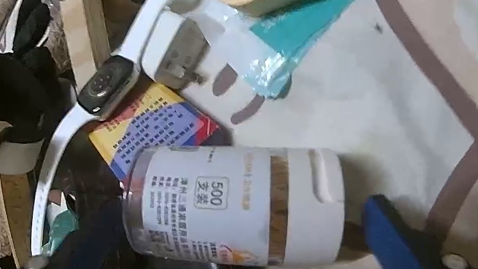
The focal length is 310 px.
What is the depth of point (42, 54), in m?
0.24
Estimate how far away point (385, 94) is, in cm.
12.8
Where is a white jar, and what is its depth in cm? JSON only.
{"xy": [230, 205], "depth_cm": 9.8}
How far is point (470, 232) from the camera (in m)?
0.09
